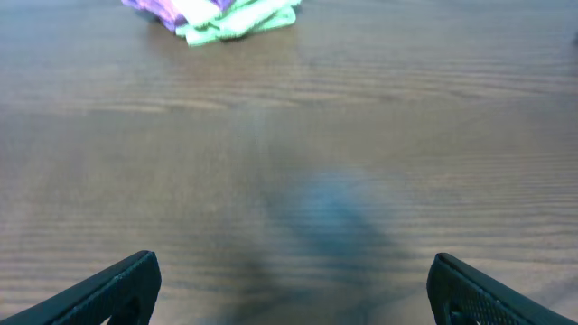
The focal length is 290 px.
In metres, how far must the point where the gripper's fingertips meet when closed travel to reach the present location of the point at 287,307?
0.110

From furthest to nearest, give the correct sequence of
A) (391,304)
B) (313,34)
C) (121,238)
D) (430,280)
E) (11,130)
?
(313,34)
(11,130)
(121,238)
(391,304)
(430,280)

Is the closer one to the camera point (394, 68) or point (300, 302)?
point (300, 302)

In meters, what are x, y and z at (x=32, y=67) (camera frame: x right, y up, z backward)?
(-0.306, 0.113, -0.341)

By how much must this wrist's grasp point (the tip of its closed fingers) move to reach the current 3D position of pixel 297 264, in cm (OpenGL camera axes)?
(0.5, -3.7, -11.0)

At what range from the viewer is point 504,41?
1.255ft

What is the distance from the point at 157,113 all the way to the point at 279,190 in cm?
15.5

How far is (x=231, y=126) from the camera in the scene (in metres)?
0.285

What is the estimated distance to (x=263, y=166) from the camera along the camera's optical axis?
10.08 inches

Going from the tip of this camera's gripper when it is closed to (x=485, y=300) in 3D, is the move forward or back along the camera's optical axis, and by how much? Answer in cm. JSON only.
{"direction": "back", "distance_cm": 2.7}

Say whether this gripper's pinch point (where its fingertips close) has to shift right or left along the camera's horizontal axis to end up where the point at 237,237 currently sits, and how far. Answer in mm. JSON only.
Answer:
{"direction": "left", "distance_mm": 39}

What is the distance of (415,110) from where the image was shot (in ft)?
0.987

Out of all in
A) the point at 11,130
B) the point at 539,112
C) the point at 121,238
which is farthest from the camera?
the point at 539,112

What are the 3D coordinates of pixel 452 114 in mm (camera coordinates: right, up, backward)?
(164, 50, -297)

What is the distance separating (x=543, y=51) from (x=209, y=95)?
1.368ft

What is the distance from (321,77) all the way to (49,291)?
0.301 m

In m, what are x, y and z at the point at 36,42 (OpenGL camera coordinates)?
(-0.329, 0.155, -0.374)

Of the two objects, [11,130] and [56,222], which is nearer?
[56,222]

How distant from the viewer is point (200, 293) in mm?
193

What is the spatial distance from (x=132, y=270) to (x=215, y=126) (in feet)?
0.709

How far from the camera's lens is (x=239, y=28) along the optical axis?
0.363 metres

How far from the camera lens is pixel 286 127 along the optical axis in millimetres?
284

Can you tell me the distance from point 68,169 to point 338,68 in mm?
289

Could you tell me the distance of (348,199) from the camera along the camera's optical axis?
236mm

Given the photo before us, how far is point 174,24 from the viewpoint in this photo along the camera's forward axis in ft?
1.168

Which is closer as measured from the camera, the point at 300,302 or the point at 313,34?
the point at 300,302

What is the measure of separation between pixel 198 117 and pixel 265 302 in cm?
18.6
